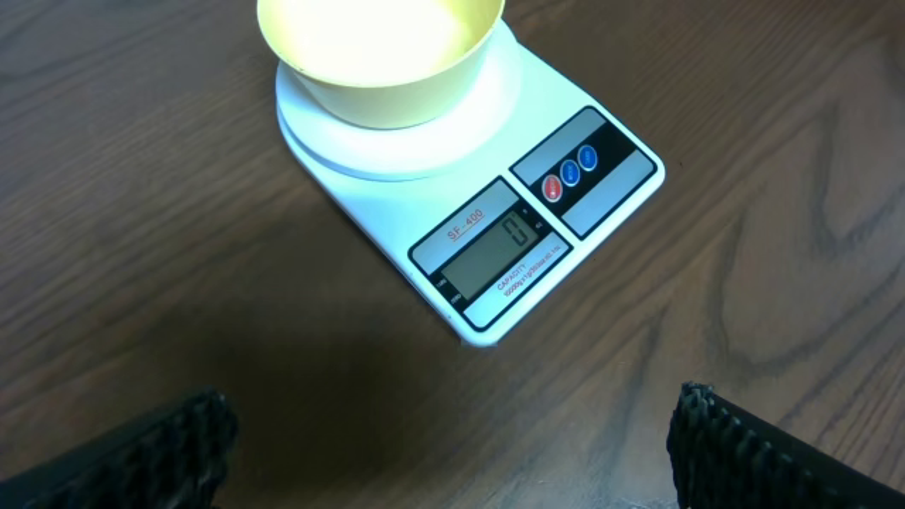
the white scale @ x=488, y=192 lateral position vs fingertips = right by 0.018 m
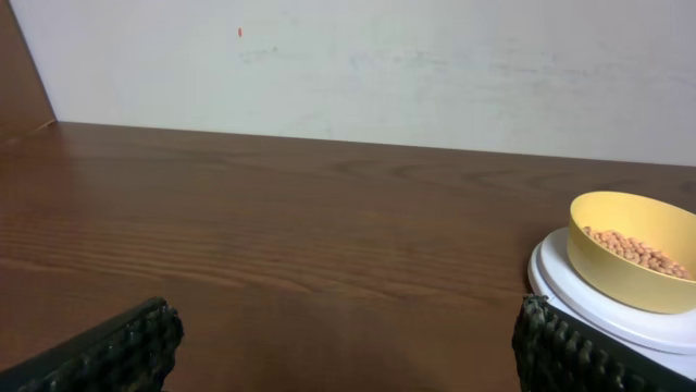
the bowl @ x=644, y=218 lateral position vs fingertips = right by 0.271 m
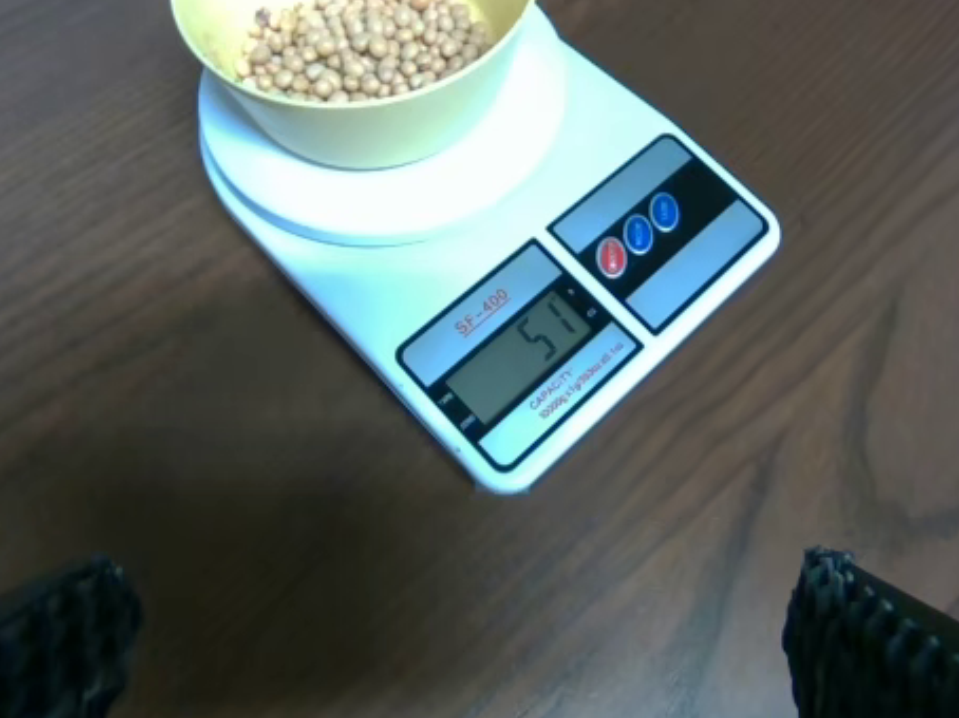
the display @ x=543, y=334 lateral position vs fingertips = right by 0.027 m
